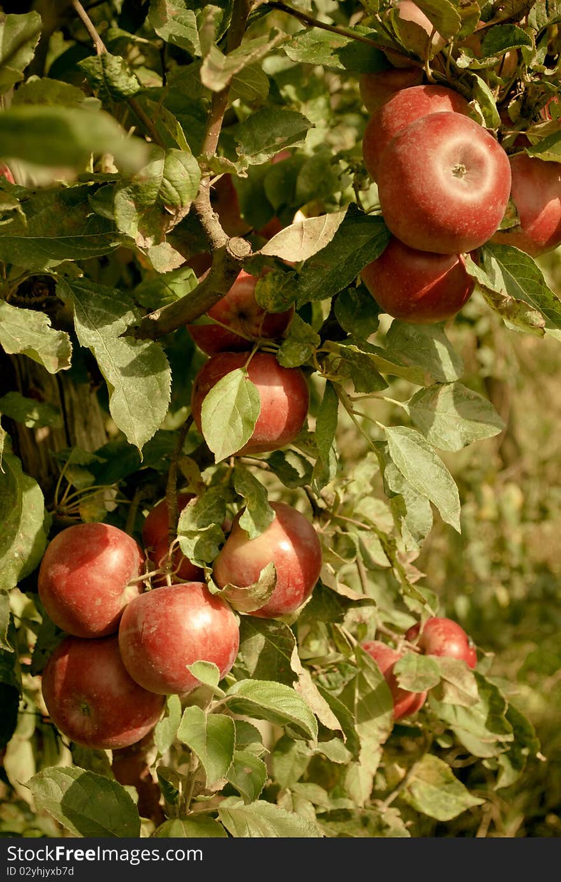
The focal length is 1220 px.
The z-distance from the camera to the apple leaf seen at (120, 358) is 66.2 centimeters.
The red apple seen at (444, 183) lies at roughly 63.1 centimeters from the camera.
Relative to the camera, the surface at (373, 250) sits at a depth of 66.8 centimeters.
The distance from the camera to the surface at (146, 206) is 62.2 centimeters.
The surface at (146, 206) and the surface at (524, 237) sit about 21.7 centimeters from each other.
